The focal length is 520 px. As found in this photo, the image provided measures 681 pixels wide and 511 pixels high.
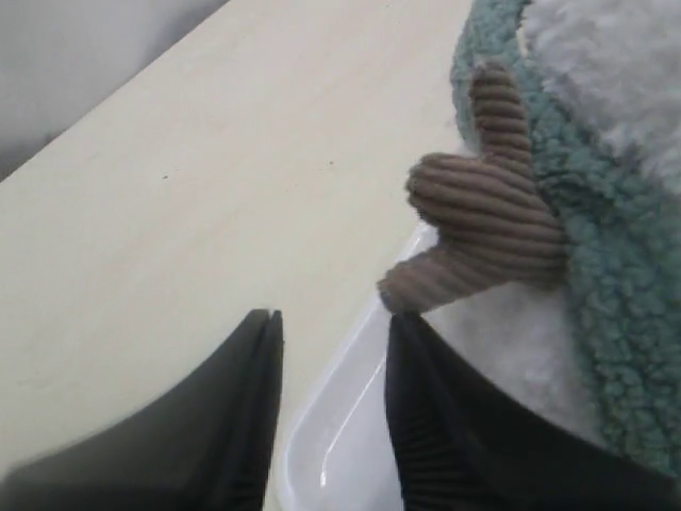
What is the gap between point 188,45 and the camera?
460 mm

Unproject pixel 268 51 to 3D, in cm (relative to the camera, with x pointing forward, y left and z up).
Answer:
(43.2, 5.7, 14.8)

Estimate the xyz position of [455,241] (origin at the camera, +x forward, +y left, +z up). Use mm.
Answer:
(121, -27, -2)

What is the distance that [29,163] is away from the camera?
406mm

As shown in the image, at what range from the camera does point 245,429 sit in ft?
0.256

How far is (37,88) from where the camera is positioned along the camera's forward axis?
0.397 meters

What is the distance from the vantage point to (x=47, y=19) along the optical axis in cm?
38.1

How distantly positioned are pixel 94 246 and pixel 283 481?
0.653ft

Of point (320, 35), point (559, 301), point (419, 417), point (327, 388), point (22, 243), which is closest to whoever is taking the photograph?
point (419, 417)

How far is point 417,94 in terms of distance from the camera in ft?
1.206

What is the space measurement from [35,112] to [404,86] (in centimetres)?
28.0

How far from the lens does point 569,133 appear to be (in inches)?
4.89

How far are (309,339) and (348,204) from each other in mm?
90

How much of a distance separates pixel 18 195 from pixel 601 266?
1.304ft

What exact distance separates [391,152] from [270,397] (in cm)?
25.6

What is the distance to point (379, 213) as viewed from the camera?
1.031ft

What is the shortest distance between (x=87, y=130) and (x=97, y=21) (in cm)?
8.4

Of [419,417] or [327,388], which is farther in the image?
[327,388]

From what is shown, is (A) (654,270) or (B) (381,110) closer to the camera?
(A) (654,270)

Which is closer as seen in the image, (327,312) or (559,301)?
(559,301)

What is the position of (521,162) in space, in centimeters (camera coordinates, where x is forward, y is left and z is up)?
(12.6, -4.4, 1.7)

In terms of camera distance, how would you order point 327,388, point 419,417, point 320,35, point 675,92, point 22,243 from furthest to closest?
point 320,35 > point 22,243 > point 327,388 > point 675,92 > point 419,417

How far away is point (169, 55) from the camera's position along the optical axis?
45.6cm
